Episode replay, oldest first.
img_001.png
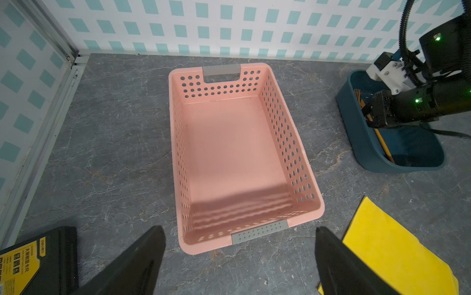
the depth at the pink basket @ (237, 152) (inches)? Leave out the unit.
13.8
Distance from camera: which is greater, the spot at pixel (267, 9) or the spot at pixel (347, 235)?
spot at pixel (267, 9)
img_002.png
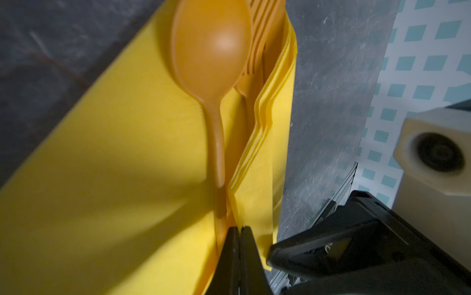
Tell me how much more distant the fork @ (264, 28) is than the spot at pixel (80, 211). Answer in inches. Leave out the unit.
1.0
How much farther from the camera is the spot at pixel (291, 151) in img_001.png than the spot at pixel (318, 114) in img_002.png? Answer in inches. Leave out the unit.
4.4
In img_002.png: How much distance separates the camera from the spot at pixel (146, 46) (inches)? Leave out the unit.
2.4
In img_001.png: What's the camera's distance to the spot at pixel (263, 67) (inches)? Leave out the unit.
14.0
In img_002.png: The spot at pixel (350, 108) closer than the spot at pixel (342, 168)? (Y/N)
Y
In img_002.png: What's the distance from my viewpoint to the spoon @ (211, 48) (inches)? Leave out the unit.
2.8
